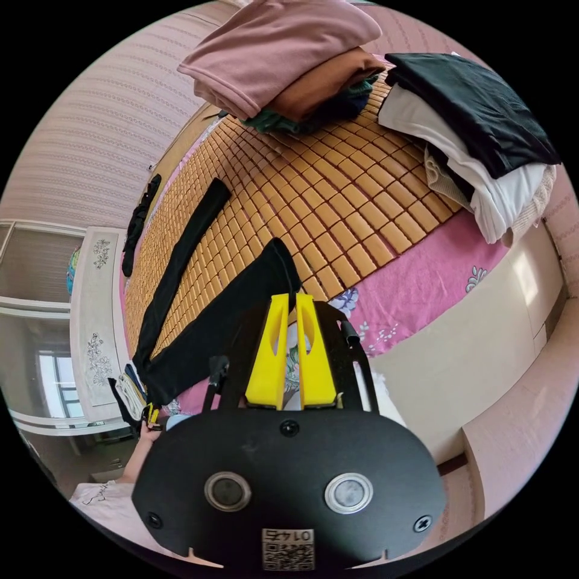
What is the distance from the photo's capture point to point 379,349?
196mm

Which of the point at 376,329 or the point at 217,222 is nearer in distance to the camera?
the point at 376,329

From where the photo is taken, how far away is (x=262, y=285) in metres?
0.25

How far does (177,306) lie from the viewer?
15.97 inches

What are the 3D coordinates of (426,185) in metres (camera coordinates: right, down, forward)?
(0.166, -0.134, 0.140)

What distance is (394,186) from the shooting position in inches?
6.37

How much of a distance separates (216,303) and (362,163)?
329 mm

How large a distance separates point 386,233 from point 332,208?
79 millimetres

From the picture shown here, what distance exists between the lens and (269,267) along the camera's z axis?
24.0cm

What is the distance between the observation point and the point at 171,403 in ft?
1.51

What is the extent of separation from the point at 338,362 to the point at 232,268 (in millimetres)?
267

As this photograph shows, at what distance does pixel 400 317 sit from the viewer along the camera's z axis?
172mm

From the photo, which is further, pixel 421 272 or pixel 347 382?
pixel 421 272

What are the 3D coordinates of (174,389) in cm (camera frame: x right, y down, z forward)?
(-37.2, 30.1, 41.0)

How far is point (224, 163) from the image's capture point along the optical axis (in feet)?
1.14

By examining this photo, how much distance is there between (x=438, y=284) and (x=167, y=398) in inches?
30.88

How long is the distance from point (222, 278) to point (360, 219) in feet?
0.83

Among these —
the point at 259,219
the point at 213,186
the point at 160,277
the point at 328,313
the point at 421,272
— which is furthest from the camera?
the point at 160,277

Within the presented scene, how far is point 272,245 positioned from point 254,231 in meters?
0.06

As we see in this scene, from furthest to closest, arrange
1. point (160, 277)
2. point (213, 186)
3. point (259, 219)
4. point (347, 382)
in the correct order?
1. point (160, 277)
2. point (213, 186)
3. point (259, 219)
4. point (347, 382)

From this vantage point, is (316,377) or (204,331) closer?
(316,377)

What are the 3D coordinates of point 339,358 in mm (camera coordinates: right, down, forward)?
(22, 29, 72)

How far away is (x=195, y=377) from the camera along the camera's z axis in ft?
1.14
